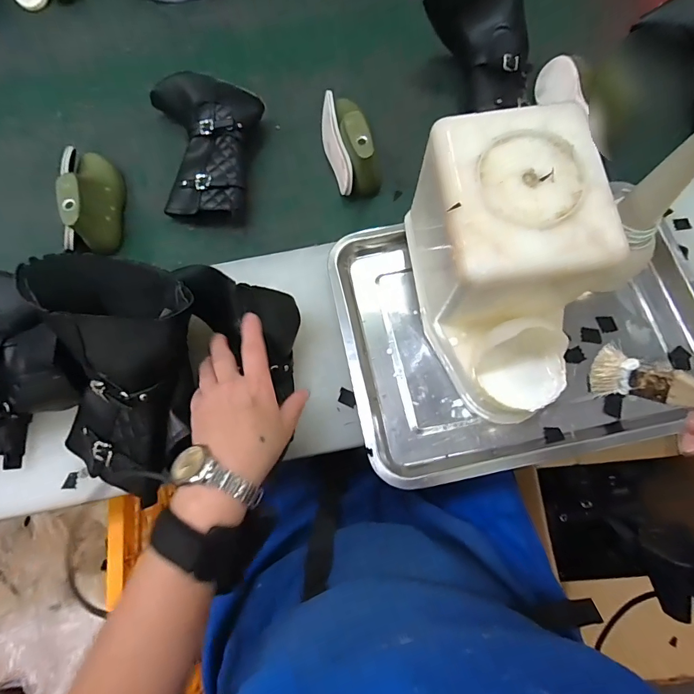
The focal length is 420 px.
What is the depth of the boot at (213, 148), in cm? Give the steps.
Endpoints: (206, 74), (206, 222)
Real size ≈ 20.5 cm
Apparent size = 222 - 74 = 148 px
Depth = focal length · real size / apparent size = 420 · 20.5 / 148 = 58.2 cm
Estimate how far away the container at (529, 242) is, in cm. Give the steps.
Endpoints: (515, 108), (515, 422)
Real size ≈ 29.2 cm
Apparent size = 422 - 108 = 314 px
Depth = focal length · real size / apparent size = 420 · 29.2 / 314 = 39.1 cm
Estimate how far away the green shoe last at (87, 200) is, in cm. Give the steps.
Endpoints: (91, 152), (91, 252)
Real size ≈ 13.4 cm
Apparent size = 252 - 152 = 100 px
Depth = focal length · real size / apparent size = 420 · 13.4 / 100 = 56.3 cm
